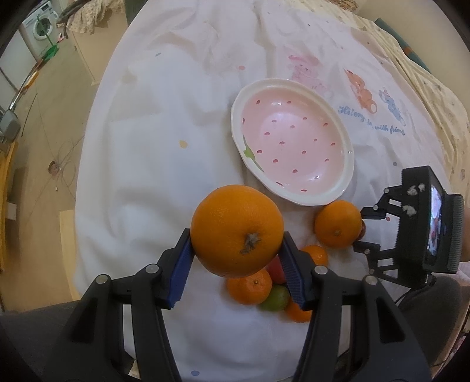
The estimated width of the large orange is 5.5 centimeters.
